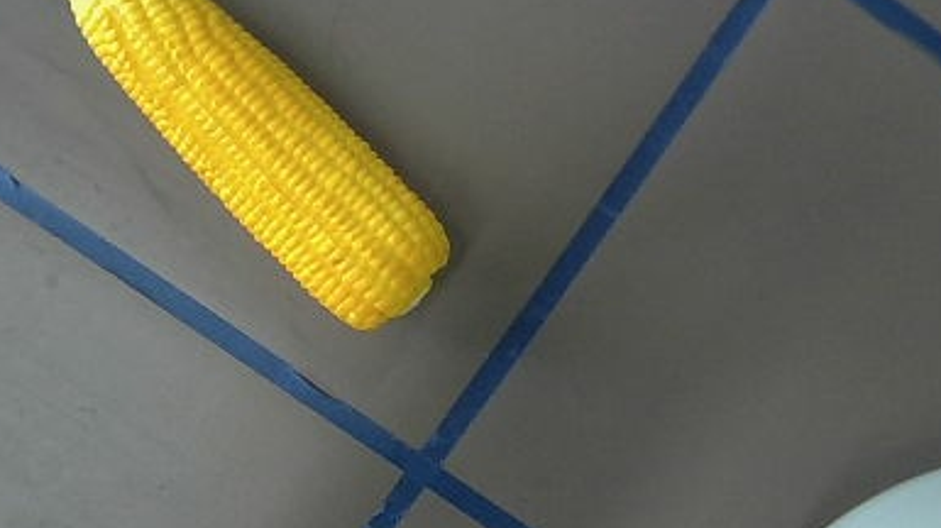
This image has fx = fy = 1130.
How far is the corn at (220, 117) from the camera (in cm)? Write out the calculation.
Real span ≈ 4.7 cm
Edge pixels: (181, 157), (280, 59)
Span in pixels = √((280 - 181)² + (157 - 59)²) = 139 px
Distance = focal length × real span / span in pixels = 1130 × 4.7 / 139 = 38.2 cm
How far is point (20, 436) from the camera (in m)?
0.438
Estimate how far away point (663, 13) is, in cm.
41.2
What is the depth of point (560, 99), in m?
0.417
